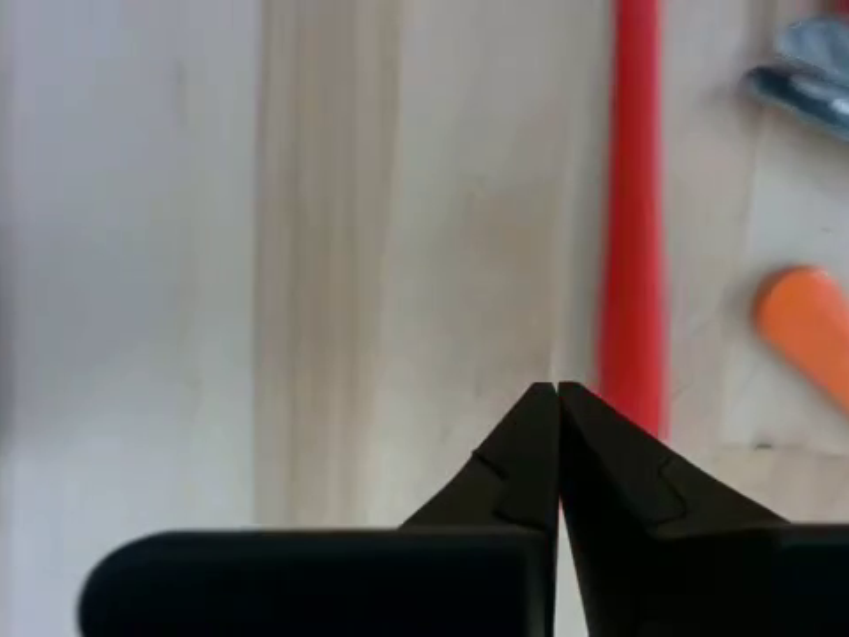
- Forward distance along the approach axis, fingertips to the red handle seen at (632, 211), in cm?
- 4.6 cm
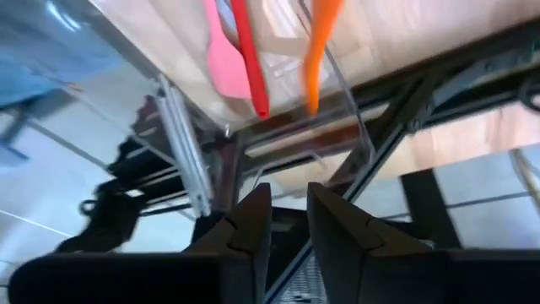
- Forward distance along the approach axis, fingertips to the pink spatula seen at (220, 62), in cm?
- 17.1 cm
